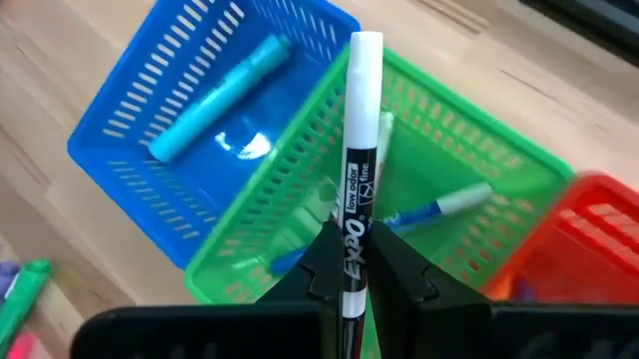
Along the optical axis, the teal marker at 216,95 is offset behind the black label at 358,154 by five inches.
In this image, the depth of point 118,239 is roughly ten inches.
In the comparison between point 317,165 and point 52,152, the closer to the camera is point 317,165.
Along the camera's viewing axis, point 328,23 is seven inches out.
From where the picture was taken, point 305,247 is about eight inches away.
